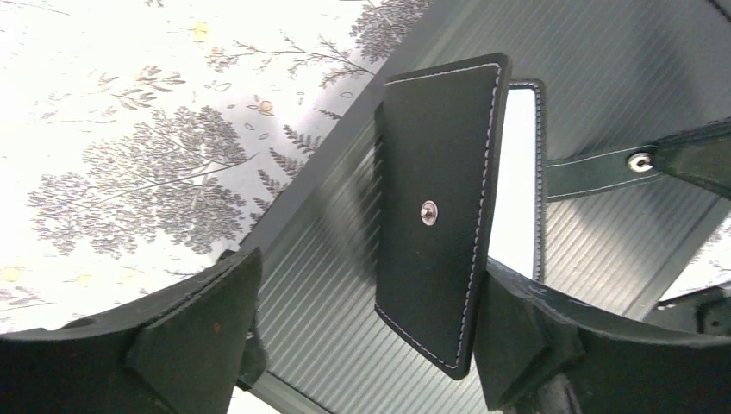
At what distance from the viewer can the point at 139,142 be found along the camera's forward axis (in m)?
0.26

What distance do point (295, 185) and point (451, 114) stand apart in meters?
0.09

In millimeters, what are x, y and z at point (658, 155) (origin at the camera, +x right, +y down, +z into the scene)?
(132, -25, 166)

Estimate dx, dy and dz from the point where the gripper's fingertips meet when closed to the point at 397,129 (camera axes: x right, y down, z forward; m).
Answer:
(0.015, -0.054, 0.012)

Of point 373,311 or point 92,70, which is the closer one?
point 373,311

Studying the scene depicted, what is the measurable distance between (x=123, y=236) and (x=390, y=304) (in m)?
0.21

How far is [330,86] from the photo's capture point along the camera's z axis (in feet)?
0.88

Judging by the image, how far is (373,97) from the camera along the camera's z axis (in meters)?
0.18

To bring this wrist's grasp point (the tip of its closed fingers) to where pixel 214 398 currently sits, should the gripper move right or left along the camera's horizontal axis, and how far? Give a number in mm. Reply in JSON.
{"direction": "left", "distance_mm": 41}

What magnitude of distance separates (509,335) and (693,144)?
13.0 cm

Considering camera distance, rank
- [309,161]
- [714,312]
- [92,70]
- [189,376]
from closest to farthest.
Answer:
[189,376] → [309,161] → [92,70] → [714,312]

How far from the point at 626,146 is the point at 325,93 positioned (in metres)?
0.19

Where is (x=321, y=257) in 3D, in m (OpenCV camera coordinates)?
(-0.023, 0.023, 0.185)

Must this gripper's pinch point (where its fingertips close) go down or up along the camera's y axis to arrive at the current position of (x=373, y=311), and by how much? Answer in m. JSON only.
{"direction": "down", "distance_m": 0.033}

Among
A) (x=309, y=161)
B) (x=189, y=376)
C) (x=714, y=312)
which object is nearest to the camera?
(x=189, y=376)

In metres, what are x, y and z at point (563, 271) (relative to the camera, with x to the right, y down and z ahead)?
(0.105, 0.032, 0.198)

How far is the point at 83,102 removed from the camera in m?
0.25

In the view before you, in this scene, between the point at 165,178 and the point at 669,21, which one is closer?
the point at 669,21

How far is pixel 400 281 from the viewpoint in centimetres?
15.8

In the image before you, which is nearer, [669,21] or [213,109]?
[669,21]

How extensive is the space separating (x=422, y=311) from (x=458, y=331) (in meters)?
0.02

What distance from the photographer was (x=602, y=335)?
6.2cm

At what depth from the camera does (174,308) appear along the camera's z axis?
8.4 centimetres

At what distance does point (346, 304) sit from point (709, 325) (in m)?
0.37

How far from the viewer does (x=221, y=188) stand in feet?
0.88

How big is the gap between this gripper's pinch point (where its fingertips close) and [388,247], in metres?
0.03

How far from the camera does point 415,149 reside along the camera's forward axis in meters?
0.14
